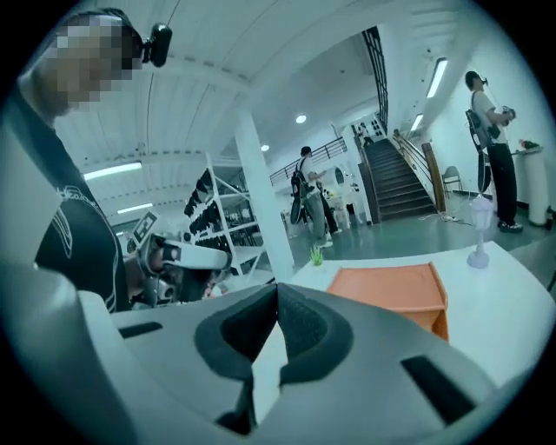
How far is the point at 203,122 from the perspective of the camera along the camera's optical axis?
1.710 m

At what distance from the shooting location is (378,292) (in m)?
0.209

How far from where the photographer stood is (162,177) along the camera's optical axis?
2800 millimetres

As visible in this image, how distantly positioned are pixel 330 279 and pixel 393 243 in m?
1.714

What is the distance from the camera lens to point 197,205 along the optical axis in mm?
2079

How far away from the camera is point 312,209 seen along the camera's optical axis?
2.196 m

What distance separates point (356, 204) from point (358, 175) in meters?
0.688

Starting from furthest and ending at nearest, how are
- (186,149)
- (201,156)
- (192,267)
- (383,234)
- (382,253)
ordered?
(201,156) → (186,149) → (383,234) → (382,253) → (192,267)

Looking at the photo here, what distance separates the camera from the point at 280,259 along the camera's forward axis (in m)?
1.740

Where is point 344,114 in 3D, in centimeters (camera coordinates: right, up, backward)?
(343.8, 549.5, -523.8)

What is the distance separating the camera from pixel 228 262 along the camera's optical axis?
0.170 metres

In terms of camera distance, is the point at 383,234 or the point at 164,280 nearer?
the point at 164,280

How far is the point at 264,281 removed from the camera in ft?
5.942

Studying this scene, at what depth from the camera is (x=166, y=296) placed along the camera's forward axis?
0.148m

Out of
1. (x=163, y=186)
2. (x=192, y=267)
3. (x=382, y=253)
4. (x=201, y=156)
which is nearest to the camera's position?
(x=192, y=267)

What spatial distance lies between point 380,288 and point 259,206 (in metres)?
1.573

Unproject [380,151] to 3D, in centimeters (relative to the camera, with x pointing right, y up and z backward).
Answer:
(395.0, 266.5, -396.2)

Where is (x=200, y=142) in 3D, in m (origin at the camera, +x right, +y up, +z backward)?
(-1.553, 1.569, -2.167)

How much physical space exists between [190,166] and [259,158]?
2397mm

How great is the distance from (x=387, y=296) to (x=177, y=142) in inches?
124.09

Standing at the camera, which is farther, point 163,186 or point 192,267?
point 163,186

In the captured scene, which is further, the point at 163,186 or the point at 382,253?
the point at 163,186

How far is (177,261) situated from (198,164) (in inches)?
144.28
